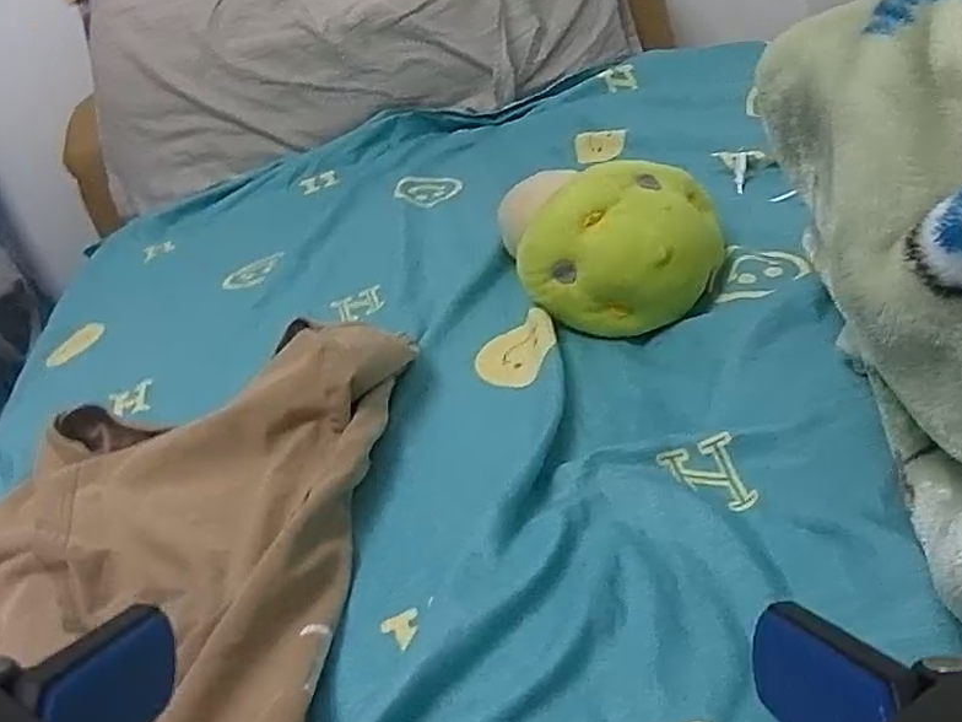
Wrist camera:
> Keeping the green plush toy where it is, which way must the grey pillow near (x=354, y=41) be moved to reach it, right or left?
A: left
B: right
B
> Would the green plush toy be narrow enough to fit between fingers spread 6 cm apart?
A: No
B: Yes
A
> Tell me whether the grey pillow near (x=354, y=41) has to head closer to the camera or farther from the camera to reach the green plush toy.
A: closer
B: farther
A
> The grey pillow near (x=354, y=41) remains still. In the picture, must the green plush toy travel down or up to get to it?
A: down
B: up
B
